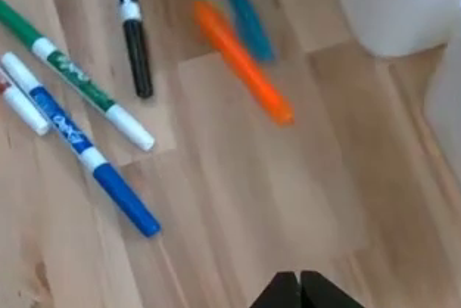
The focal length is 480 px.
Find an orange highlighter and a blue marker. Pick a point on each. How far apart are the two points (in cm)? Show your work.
Orange highlighter: at (215, 28), depth ≈ 27.6 cm
Blue marker: at (92, 158), depth ≈ 25.8 cm
Difference across the image ≈ 10.1 cm
Depth difference = 27.6 − 25.8 = 1.8 cm
Distance = √(difference across the image² + depth difference²) = √(10.1² + 1.8²) = 10.3 cm
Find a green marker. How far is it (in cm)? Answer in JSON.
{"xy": [13, 21], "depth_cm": 27.5}
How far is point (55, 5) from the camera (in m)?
0.287
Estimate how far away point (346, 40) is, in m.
0.285
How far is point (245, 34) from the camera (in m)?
0.282
